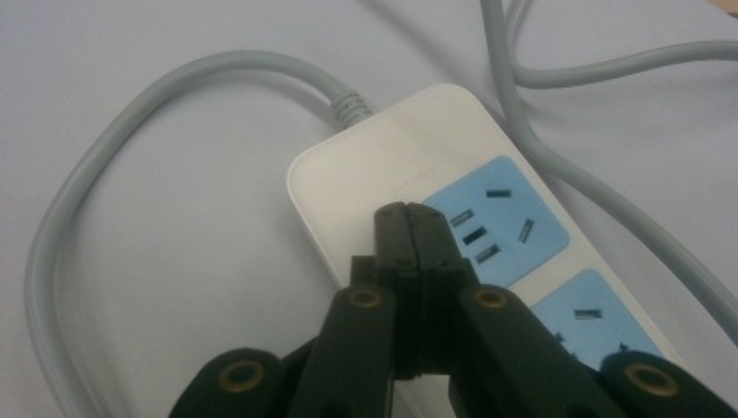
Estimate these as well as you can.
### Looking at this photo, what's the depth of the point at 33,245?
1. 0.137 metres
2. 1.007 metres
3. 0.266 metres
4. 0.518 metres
1

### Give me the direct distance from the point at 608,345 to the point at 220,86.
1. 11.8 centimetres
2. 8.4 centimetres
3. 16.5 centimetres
3

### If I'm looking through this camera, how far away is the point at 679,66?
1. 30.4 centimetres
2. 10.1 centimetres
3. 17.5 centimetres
3

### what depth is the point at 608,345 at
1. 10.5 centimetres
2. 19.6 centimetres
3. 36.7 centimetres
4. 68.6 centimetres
1

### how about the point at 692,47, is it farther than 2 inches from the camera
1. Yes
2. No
1

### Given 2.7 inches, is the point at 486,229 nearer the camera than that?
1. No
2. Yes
1

